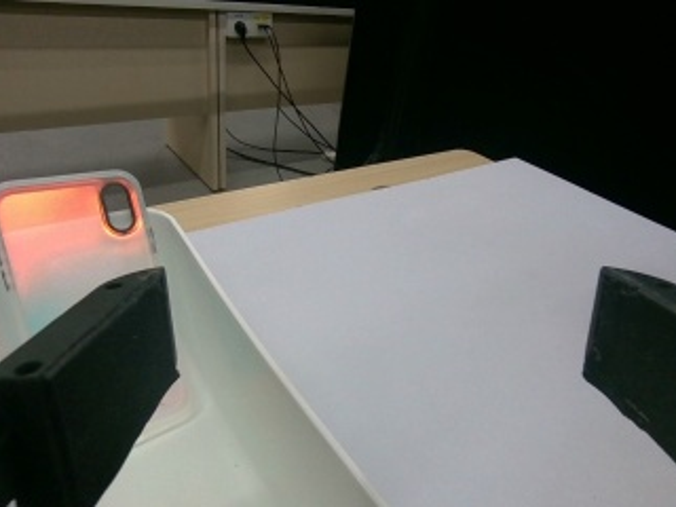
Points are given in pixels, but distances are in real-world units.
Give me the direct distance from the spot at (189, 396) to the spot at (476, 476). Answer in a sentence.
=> distance from the spot at (189, 396) to the spot at (476, 476) is roughly 17.6 cm
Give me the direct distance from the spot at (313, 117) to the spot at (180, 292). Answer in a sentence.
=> distance from the spot at (313, 117) to the spot at (180, 292) is roughly 172.7 cm
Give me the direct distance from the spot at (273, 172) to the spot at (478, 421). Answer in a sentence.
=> distance from the spot at (273, 172) to the spot at (478, 421) is roughly 175.5 cm
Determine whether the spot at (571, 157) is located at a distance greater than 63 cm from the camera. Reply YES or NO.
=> YES
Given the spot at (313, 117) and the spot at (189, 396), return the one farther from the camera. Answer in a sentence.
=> Of the spot at (313, 117) and the spot at (189, 396), the more distant from the viewpoint is the spot at (313, 117).
